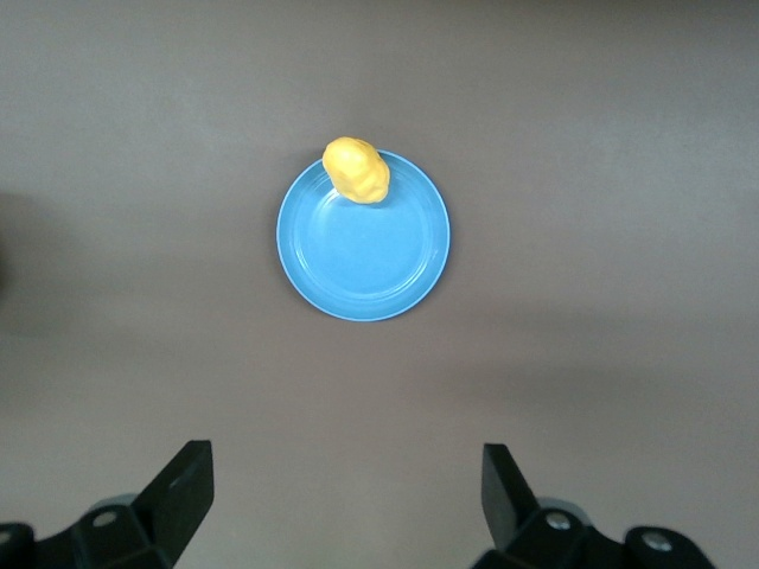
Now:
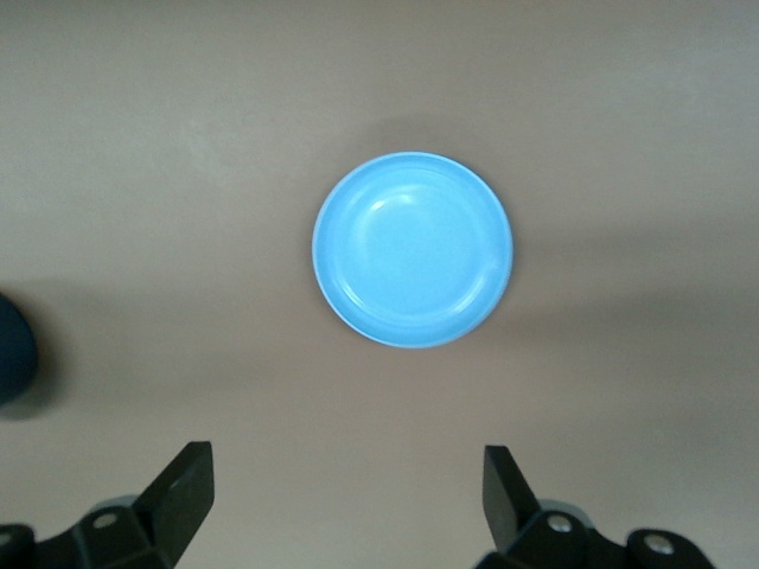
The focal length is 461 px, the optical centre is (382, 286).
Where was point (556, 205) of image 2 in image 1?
[493, 220]
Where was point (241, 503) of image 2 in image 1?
[158, 447]
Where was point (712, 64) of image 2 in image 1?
[629, 133]
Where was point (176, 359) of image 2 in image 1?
[124, 297]
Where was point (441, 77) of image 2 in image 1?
[418, 93]
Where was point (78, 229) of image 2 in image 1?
[54, 154]
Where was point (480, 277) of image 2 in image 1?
[420, 270]
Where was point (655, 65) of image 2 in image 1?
[587, 123]
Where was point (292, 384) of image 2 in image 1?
[232, 339]
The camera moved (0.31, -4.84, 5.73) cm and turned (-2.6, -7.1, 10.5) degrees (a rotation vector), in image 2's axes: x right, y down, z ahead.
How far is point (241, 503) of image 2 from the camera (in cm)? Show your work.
Same point in image 1: (158, 447)
Lens distortion: small
With the camera's turn undone = (158, 447) rotated by (2.6, 7.1, -10.5) degrees = (256, 448)
Disparity in y = 448 − 503 = -55 px
Pixels from centre = 448 − 286 = 162 px
Depth = (focal length × move down − pixels from centre × move ahead) / disparity = (461 × (-4.84) − 162 × 5.73) / (-55) = (-2231.24 − 928.26) / (-55) = -3159.5 / (-55) = 57.4 cm
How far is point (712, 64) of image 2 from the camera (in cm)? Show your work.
Same point in image 1: (629, 133)
Lens distortion: small
With the camera's turn undone = (629, 133) rotated by (2.6, 7.1, -10.5) degrees = (675, 44)
Disparity in x = 675 − 712 = -37 px
Pixels from centre = 675 − 382 = 293 px
Depth = (focal length × move right − pixels from centre × move ahead) / disparity = (461 × 0.31 − 293 × 5.73) / (-37) = (142.91 − 1678.89) / (-37) = -1535.98 / (-37) = 41.5 cm
